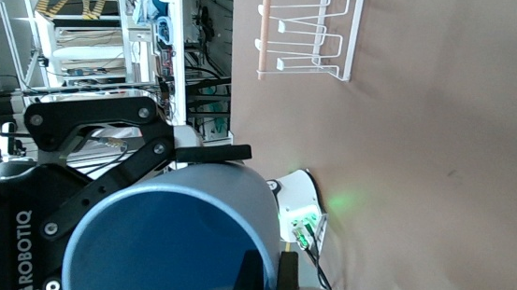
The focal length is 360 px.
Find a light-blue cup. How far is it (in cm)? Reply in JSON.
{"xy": [171, 236], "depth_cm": 20.0}
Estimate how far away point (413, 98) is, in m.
0.634
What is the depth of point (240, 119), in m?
1.507
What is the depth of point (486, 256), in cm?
54.3
